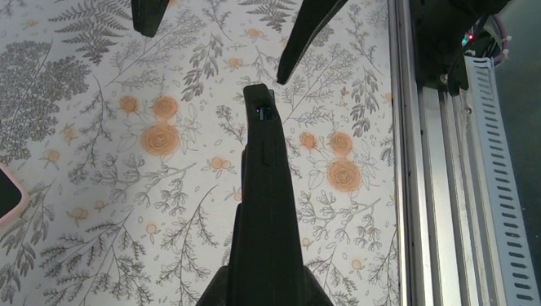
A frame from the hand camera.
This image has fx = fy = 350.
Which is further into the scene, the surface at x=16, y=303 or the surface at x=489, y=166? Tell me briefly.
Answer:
Probably the surface at x=489, y=166.
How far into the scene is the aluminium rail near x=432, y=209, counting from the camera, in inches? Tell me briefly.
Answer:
Looks like 15.6 in.
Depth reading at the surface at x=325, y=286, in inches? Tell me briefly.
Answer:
Approximately 13.3 in.
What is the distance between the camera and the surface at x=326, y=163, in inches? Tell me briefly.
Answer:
Its depth is about 15.7 in.
